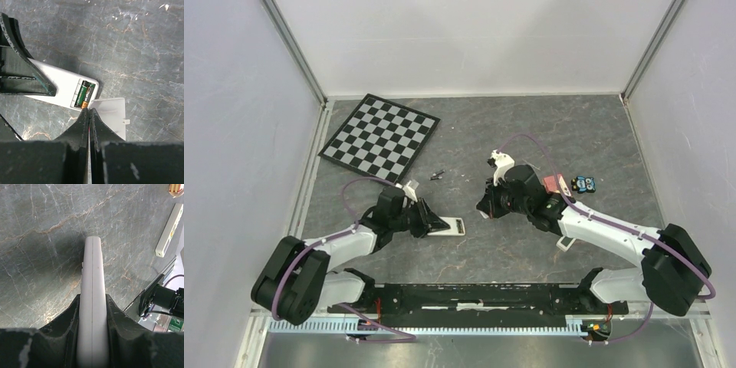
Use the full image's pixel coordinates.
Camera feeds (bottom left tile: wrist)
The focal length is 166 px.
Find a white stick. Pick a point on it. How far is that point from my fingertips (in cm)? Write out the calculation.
Where the fingertips would meet: pixel (93, 297), depth ≈ 14.9 cm
White stick: pixel (169, 230), depth ≈ 41.9 cm
Forward = object depth - fingertip depth = 41.9 - 14.9 = 27.0 cm
Right of the fingertips ≈ 18.8 cm
Down from the fingertips ≈ -13.6 cm
Distance = √(forward² + right² + down²) = √(27.0² + 18.8² + (-13.6)²) = 35.6 cm
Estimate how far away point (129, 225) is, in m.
0.26
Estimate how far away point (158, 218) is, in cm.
36.0
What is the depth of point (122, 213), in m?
0.23
